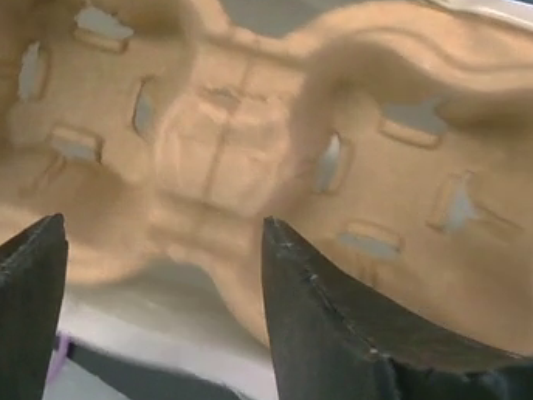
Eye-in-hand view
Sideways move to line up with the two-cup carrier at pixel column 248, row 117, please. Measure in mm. right 23 mm
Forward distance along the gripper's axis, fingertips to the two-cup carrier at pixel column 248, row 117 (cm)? 3.6 cm
